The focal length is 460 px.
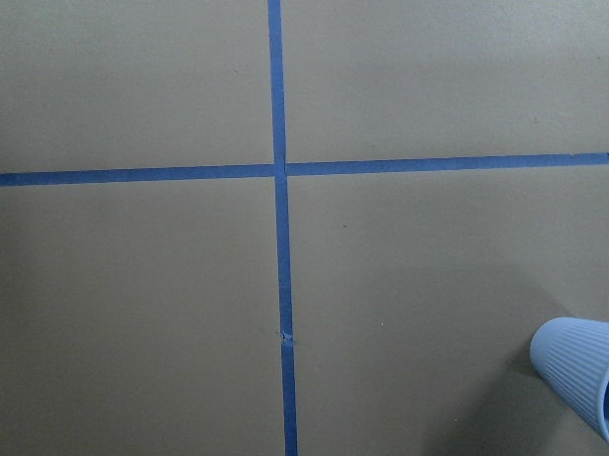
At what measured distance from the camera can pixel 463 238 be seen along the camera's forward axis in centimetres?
36.9

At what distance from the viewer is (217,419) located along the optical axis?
0.37m

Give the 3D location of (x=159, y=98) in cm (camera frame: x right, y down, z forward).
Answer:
(-11.3, -10.1, 36.2)

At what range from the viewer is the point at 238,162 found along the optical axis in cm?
36.4

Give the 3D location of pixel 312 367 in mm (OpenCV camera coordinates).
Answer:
(6, 112, 368)

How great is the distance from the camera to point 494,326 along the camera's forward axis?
370mm

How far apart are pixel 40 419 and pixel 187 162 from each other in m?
0.23

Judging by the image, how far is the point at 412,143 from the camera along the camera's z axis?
36.7 centimetres

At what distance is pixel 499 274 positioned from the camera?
0.37m

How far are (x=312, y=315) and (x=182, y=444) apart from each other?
146 mm

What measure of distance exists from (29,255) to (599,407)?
1.334 ft

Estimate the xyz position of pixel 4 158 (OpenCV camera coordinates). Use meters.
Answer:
(-0.234, -0.054, 0.360)

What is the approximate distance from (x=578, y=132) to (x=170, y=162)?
0.33 meters

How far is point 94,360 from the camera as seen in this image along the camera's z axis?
364 mm

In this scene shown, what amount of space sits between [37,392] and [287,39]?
13.46 inches

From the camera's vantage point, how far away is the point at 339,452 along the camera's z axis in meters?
0.37

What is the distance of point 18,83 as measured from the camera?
1.180 feet

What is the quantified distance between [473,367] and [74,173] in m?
0.35
